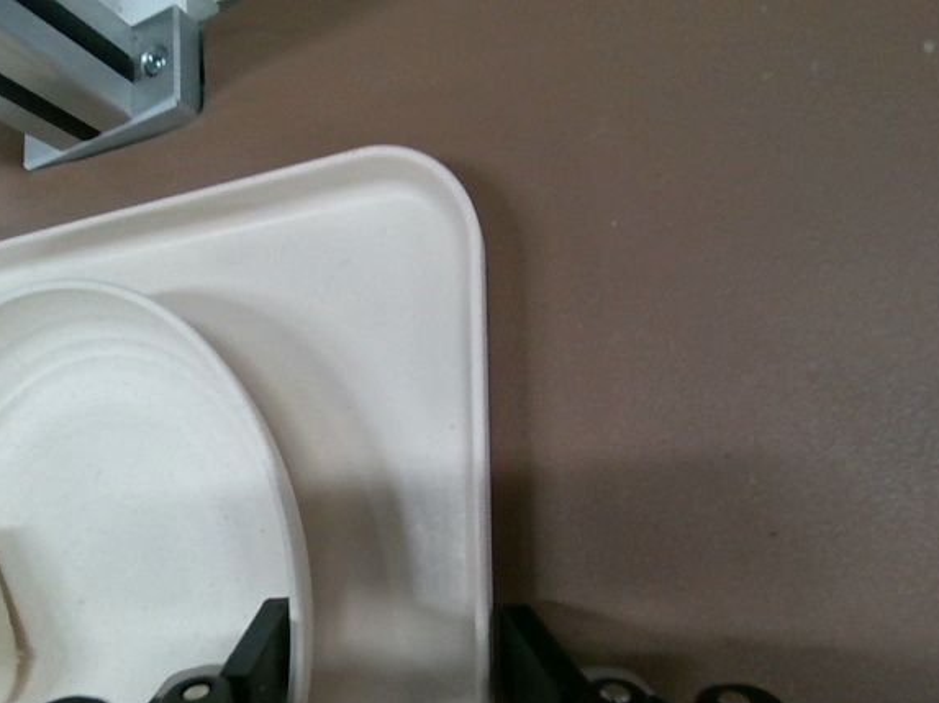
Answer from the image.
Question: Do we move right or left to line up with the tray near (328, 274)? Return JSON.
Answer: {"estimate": "left"}

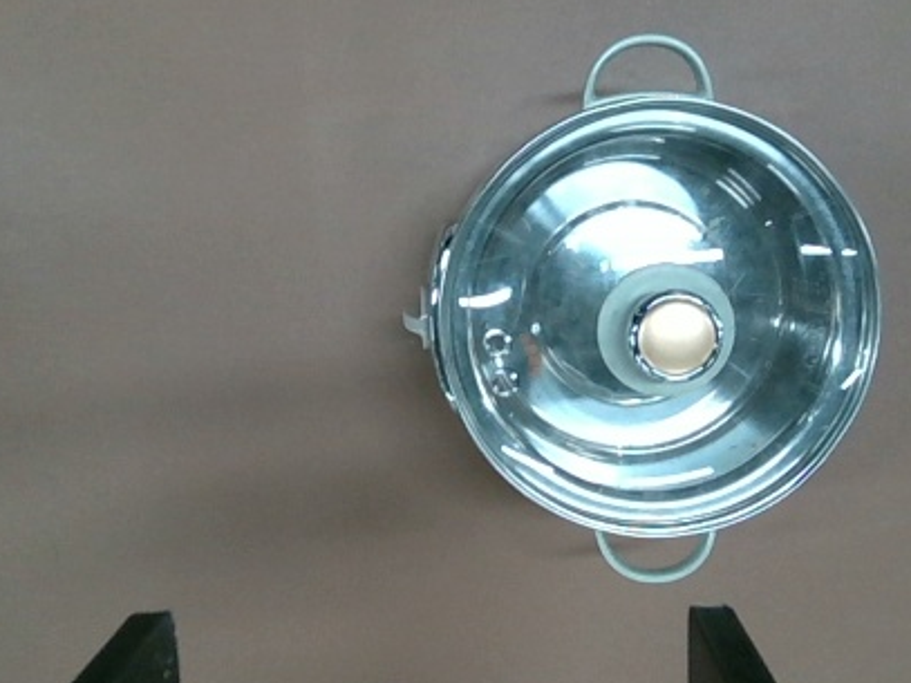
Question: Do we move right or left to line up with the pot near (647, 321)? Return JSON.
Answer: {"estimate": "right"}

